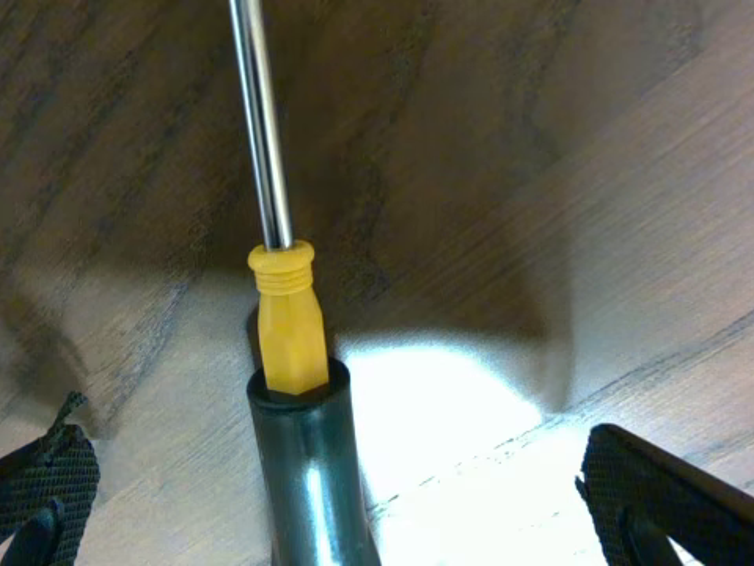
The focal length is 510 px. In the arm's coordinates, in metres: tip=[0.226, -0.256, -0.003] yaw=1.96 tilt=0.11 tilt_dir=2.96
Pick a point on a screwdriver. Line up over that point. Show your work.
Screwdriver: pixel (299, 385)
Going straight down, the gripper lands at: (333, 468)
Offset right in the picture ≈ -0.006 m
Offset up in the picture ≈ 0.020 m
Picture right, in the arm's axes = (cos(yaw), sin(yaw)) = (cos(1.96), sin(1.96)) = (-0.379, 0.925)
Picture up, in the arm's axes = (-sin(yaw), cos(yaw)) = (-0.925, -0.379)
Move = offset right × picture right + offset up × picture up = -0.006 × (-0.379, 0.925) + 0.020 × (-0.925, -0.379) = (-0.016, -0.013) m
New position = tip + move = (0.226, -0.256) + (-0.016, -0.013) = (0.210, -0.269) m
Distance to move = √((-0.016)² + (-0.013)²) = 0.021 m
Lined up before the move (within 0.02 m)? 0.021 ≥ 0.02, so no
